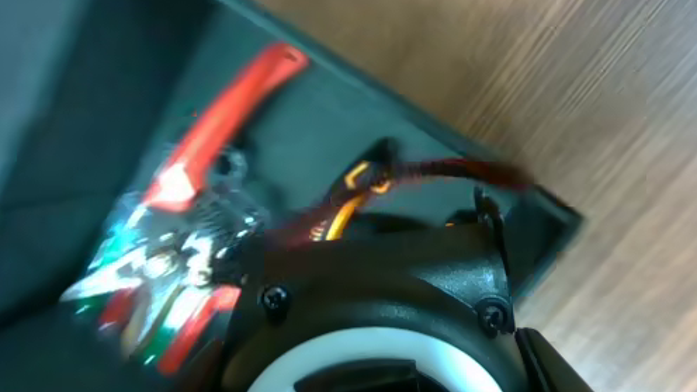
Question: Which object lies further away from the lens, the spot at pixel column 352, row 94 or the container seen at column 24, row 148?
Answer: spot at pixel column 352, row 94

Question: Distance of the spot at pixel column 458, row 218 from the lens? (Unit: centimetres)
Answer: 21.5

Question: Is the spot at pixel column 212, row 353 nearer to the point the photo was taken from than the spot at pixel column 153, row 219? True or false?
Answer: True

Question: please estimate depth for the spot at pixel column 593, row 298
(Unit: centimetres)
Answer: 21.2

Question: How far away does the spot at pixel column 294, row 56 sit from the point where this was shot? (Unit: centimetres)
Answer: 19.0

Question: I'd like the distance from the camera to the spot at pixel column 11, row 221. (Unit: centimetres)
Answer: 19.3

